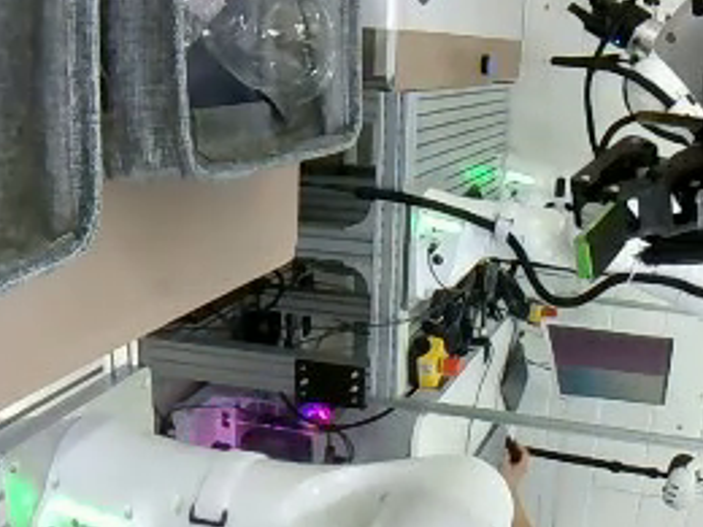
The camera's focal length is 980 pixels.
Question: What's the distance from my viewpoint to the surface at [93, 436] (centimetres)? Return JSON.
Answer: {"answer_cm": 85.1}

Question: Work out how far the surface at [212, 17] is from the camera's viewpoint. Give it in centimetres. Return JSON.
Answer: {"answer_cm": 66.7}

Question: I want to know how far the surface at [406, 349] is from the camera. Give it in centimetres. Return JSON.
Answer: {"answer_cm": 193.1}

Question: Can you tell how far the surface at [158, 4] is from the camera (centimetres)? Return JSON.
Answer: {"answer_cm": 56.8}

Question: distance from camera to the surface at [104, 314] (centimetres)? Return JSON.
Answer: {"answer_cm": 65.8}

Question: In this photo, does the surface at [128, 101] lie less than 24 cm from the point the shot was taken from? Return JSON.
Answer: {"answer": false}

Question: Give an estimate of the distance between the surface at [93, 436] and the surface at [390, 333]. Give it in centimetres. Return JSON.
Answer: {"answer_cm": 107.9}

